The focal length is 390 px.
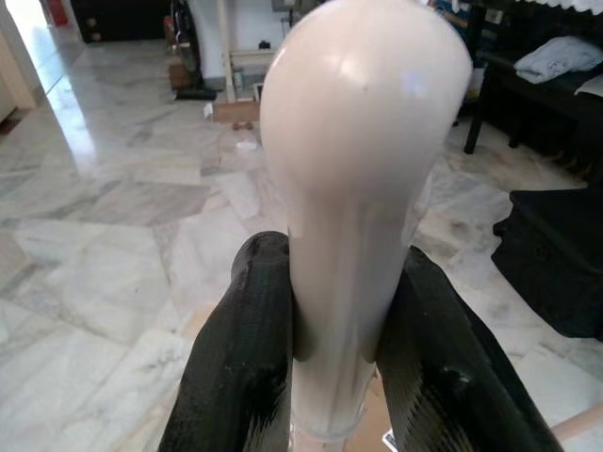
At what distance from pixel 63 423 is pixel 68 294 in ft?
1.33

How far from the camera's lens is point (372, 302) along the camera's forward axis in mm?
70

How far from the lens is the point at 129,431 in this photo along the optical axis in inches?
33.25

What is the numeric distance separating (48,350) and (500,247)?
133.0cm

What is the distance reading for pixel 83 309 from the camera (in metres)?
1.10

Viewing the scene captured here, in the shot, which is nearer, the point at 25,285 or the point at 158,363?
the point at 158,363

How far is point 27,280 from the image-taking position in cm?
119.2

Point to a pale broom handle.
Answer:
(363, 189)

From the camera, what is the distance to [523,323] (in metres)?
1.05

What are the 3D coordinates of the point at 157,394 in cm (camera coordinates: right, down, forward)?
(-34.8, 40.0, 90.8)

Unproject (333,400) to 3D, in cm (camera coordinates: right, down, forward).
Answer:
(0.7, 4.5, 9.8)

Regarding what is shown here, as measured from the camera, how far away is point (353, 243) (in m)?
0.06

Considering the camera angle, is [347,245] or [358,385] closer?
[347,245]

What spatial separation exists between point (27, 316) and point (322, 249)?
131.1cm

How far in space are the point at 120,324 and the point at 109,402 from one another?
0.736ft

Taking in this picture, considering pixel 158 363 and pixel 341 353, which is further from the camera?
pixel 158 363

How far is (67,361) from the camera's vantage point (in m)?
0.97

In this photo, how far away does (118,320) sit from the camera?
106.8 cm
